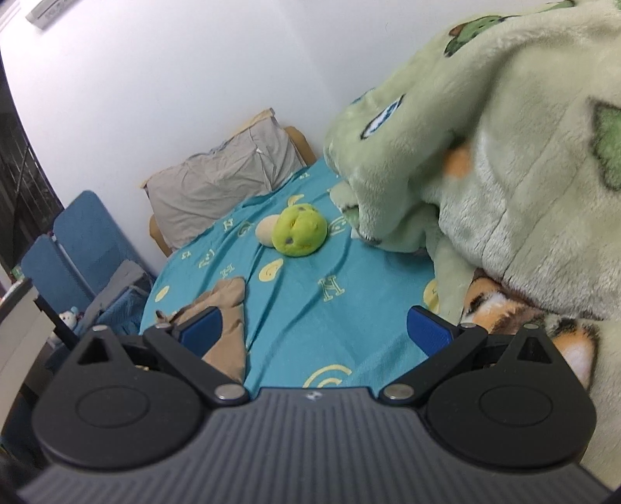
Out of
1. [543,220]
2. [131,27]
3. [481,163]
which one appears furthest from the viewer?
[131,27]

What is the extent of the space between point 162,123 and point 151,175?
0.256 metres

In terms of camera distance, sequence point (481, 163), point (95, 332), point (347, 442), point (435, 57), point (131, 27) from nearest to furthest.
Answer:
point (347, 442) < point (95, 332) < point (481, 163) < point (435, 57) < point (131, 27)

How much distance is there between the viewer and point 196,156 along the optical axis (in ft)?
3.773

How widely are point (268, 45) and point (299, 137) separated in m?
0.498

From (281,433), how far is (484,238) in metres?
0.205

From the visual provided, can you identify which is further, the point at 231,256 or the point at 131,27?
the point at 131,27

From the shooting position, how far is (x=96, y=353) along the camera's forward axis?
0.220 ft

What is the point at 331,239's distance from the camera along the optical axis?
0.631 meters

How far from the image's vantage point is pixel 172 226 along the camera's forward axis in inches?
43.63

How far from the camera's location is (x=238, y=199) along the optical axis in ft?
3.649

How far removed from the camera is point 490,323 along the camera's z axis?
165mm

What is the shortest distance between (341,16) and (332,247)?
0.829 meters

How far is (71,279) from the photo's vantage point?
117.3 cm

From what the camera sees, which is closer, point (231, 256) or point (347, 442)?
point (347, 442)

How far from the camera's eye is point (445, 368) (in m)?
0.065

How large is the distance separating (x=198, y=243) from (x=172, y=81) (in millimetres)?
791

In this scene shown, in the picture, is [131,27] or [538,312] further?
[131,27]

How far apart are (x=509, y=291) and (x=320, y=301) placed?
33.7 centimetres

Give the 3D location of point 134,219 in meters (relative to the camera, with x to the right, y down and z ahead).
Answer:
(-0.920, -0.112, 1.254)

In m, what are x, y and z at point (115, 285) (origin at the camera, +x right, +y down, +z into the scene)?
(-0.945, 0.209, 1.117)

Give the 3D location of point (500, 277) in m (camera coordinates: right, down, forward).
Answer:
(0.141, 0.028, 0.187)

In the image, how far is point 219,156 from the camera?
114.4 cm
